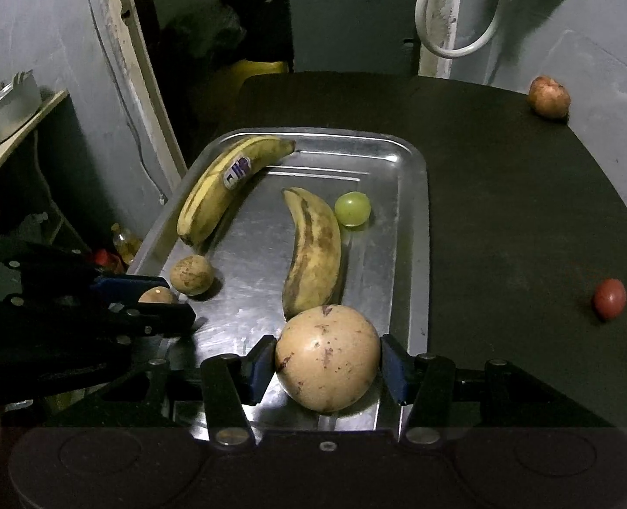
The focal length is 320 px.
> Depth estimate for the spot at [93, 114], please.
The depth is 704 mm.
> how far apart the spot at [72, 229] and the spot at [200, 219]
About 1034 mm apart.
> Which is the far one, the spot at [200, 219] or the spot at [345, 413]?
The spot at [200, 219] is further.
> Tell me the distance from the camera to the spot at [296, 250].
That's 199 mm.
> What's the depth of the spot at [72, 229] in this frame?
It's roughly 911 mm from the lens.
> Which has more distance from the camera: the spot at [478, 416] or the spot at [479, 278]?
My answer is the spot at [479, 278].
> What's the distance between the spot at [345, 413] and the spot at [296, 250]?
Straight line: 100 mm.
